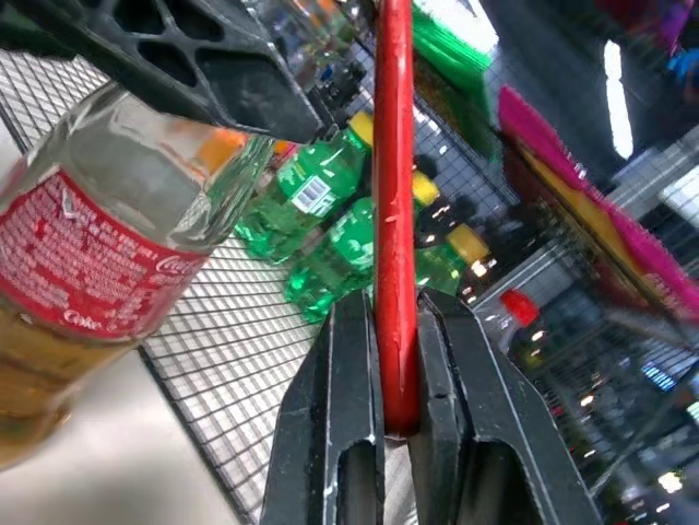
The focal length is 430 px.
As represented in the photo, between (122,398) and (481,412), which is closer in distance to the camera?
(481,412)

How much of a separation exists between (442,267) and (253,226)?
0.17 metres

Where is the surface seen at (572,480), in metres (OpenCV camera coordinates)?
(0.030, 0.028, 0.055)

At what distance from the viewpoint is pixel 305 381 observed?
0.231ft

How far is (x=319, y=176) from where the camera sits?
362 millimetres

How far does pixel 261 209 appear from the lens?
0.39 metres

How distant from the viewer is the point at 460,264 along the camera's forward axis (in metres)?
0.34

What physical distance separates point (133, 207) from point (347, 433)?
76 millimetres

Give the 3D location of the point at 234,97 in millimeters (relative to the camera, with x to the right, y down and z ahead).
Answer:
(-20, -30, 78)

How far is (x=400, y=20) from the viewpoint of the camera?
0.289ft

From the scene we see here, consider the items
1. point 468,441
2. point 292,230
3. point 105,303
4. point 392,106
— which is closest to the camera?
point 468,441

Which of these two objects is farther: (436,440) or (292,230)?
(292,230)

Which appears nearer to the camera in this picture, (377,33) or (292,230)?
(377,33)

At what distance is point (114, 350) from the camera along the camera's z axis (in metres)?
0.13

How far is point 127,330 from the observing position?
124 mm

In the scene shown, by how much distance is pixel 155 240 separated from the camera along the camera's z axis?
0.11m

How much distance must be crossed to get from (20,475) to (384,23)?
0.620ft

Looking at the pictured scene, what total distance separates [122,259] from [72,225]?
1.4 cm

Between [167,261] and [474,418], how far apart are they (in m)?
0.09

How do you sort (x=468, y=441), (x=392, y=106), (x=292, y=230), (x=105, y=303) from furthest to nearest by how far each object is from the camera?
1. (x=292, y=230)
2. (x=105, y=303)
3. (x=392, y=106)
4. (x=468, y=441)

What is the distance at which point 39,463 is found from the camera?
16.1cm

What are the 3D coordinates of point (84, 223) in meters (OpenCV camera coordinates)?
(-0.063, -0.009, 0.104)
